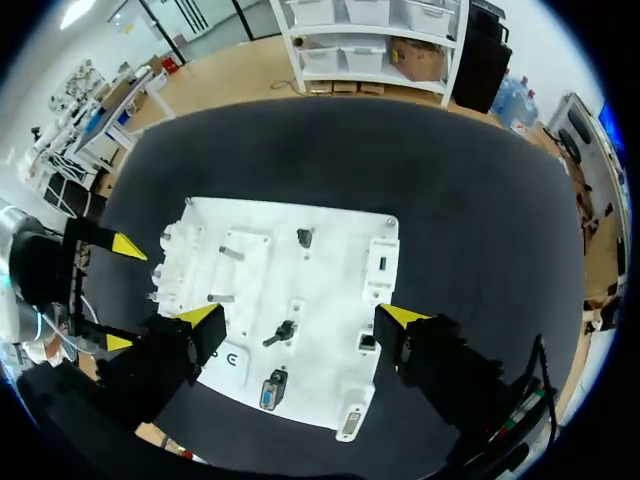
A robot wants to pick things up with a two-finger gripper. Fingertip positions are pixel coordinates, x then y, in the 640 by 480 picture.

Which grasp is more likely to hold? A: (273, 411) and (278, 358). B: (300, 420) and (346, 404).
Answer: A

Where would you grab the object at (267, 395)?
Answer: [[261, 382], [296, 390]]

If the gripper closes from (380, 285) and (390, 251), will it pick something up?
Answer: No

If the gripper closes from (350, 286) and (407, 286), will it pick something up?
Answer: Yes

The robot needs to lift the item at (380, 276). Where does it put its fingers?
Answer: [[355, 263], [404, 270]]

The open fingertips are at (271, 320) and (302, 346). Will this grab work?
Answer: Yes

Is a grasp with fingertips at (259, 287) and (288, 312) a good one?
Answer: No

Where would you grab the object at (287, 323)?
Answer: [[272, 322], [301, 345]]

